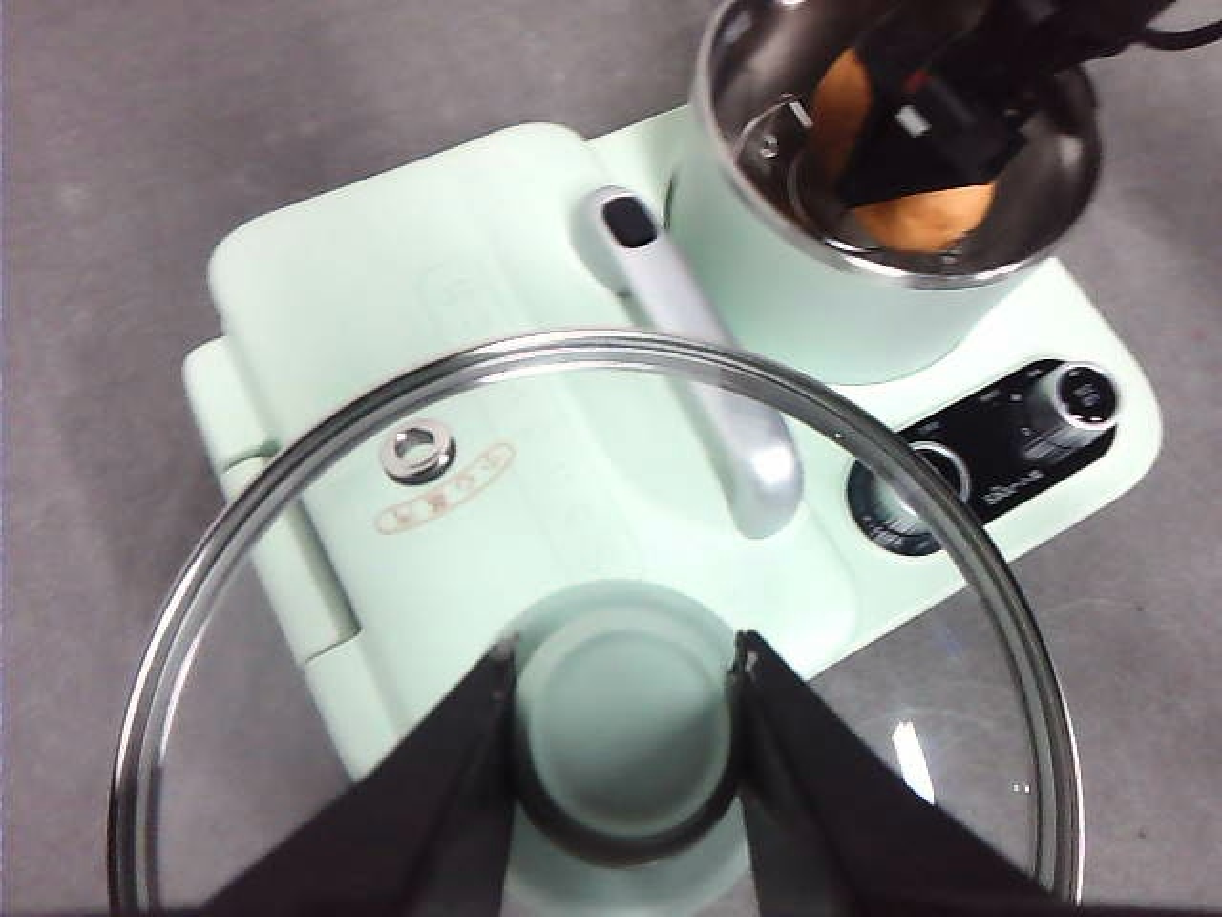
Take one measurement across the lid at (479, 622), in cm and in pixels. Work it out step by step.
Real size ≈ 15.5 cm
Edges: (159, 622), (1033, 622)
Apparent size = 1033 − 159 = 874 px
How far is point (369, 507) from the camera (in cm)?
30.8
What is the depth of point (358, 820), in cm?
7.8
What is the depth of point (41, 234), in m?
0.428
